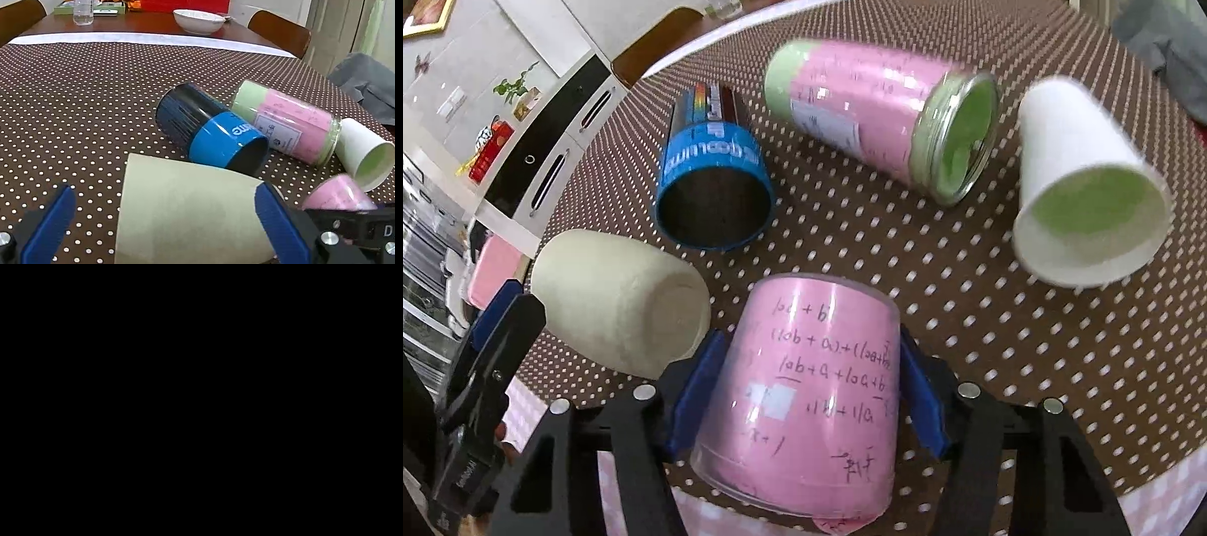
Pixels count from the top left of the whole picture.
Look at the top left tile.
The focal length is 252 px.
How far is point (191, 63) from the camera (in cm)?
50.5
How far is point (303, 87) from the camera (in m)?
0.473
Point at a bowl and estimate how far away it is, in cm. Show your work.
Pixel: (199, 21)
Endpoints: (174, 19), (222, 26)
Size in pixels = sqrt((222 - 174)^2 + (26 - 19)^2) = 49 px
Physical size ≈ 14.7 cm
Distance = focal length * physical size / size in pixels = 252 * 14.7 / 49 = 75.6 cm
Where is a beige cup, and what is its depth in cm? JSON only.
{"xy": [187, 217], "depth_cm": 12.3}
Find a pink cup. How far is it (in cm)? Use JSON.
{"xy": [339, 195], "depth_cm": 15.6}
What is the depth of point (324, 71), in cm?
203.3
